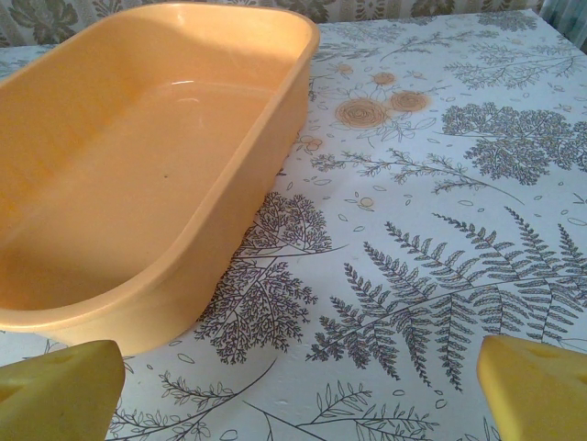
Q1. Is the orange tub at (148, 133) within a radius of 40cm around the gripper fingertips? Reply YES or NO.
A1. YES

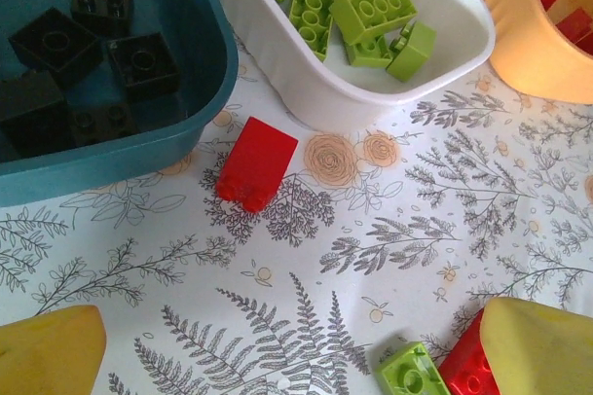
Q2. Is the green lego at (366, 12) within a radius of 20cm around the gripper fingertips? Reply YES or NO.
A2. NO

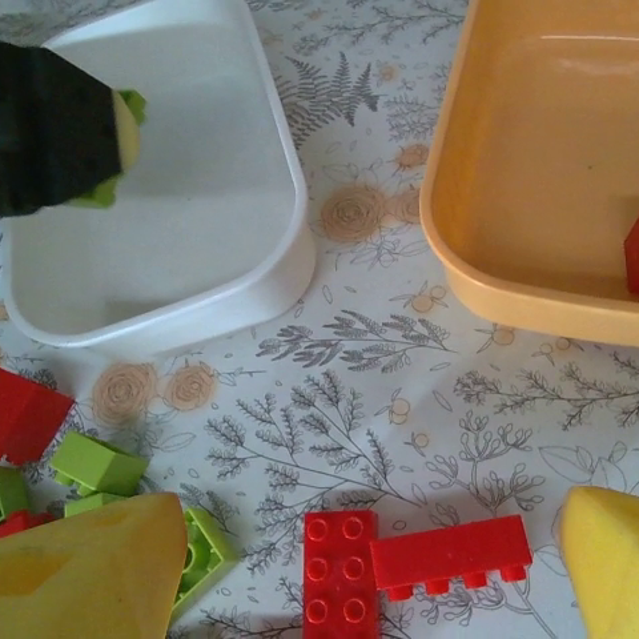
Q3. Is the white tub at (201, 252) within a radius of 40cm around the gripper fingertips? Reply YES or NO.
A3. YES

